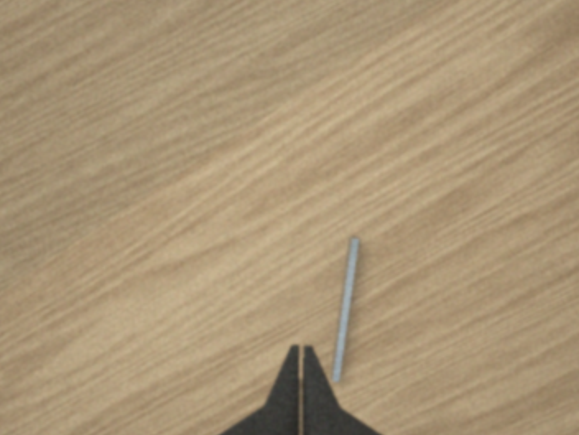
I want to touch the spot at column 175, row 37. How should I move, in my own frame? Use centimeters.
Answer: 5.1 cm to the left, then 7.7 cm up, then 9.9 cm forward.
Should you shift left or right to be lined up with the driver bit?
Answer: Right.
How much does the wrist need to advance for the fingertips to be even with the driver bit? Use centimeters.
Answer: 7.7 cm.
